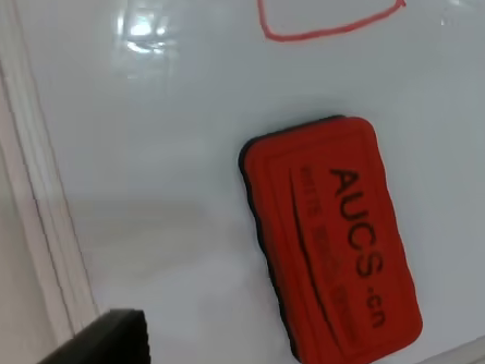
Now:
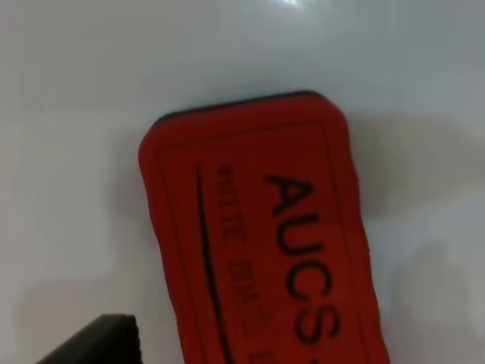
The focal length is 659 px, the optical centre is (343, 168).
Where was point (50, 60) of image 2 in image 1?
[236, 127]
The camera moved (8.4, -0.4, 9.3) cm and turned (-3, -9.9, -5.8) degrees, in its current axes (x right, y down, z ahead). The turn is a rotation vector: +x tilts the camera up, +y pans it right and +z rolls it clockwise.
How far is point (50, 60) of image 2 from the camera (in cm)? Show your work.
Same point in image 1: (236, 127)
Lens distortion: small
With the camera's turn undone = (236, 127) rotated by (3, 9.9, 5.8) degrees = (357, 88)
Disparity in x = 357 - 50 = 307 px
Pixels from centre = 357 - 343 = 14 px
Depth = (focal length * move right - pixels from centre * move ahead) / disparity = (659 * 8.4 - 14 * 9.3) / 307 = (5535.6 - 130.2) / 307 = 5405.4 / 307 = 17.6 cm
